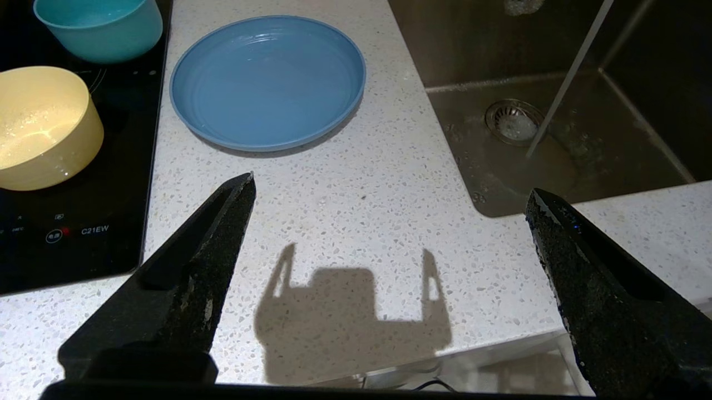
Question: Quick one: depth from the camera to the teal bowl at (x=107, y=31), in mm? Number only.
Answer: 369

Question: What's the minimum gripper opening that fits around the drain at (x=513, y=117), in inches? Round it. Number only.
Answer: 4

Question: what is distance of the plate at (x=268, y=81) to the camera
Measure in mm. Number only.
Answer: 402

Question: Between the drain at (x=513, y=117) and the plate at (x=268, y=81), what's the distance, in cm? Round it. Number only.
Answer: 51

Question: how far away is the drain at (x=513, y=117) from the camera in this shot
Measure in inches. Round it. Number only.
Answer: 28

